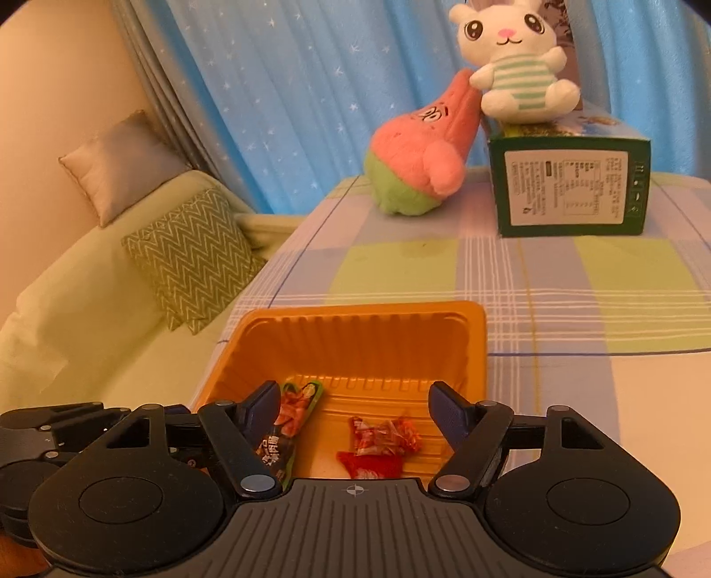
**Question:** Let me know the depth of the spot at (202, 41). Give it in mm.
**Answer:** 789 mm

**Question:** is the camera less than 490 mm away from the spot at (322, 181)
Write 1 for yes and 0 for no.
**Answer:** 0

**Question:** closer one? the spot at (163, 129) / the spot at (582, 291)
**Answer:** The spot at (582, 291)

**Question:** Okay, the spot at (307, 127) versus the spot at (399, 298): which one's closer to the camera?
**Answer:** The spot at (399, 298)

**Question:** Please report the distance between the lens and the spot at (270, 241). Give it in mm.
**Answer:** 1159 mm

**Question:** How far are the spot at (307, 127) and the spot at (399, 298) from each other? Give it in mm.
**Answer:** 806 mm

